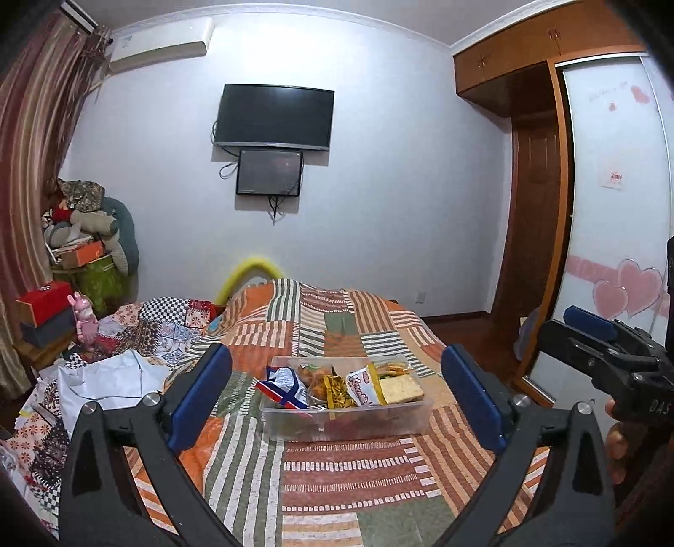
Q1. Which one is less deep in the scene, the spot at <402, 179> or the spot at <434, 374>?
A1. spot at <434, 374>

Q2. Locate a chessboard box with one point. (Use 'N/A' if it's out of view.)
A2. N/A

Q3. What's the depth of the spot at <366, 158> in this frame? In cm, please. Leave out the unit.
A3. 163

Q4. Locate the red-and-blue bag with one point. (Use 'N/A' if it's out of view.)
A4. <283, 388>

